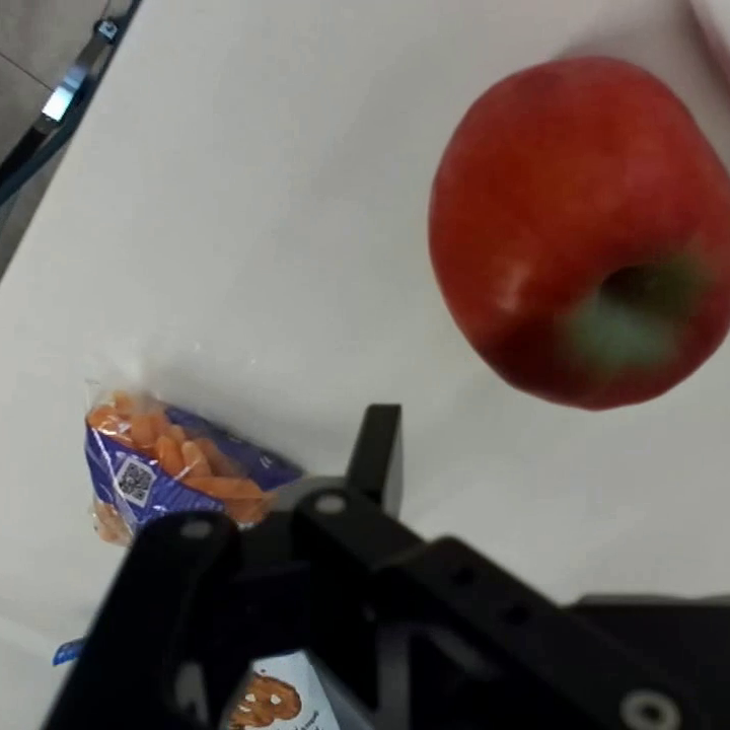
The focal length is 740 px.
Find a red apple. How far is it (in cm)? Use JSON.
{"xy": [589, 254], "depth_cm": 13.2}
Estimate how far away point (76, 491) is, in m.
0.305
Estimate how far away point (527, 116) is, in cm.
13.5
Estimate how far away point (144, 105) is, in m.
0.195
